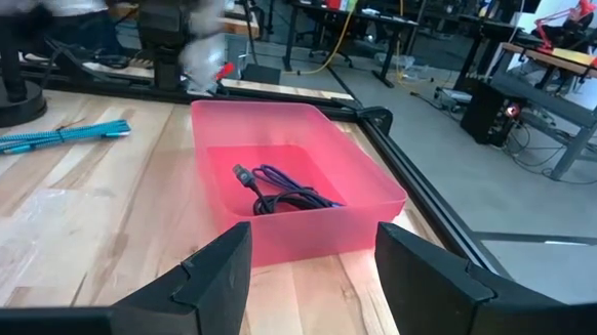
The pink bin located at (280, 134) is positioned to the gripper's left.
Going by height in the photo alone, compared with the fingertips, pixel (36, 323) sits lower.
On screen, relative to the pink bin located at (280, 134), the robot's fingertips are lower.
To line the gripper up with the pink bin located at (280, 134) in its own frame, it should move 2.5 centimetres left and 5.5 centimetres down.
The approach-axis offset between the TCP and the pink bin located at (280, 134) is 42.5 centimetres.
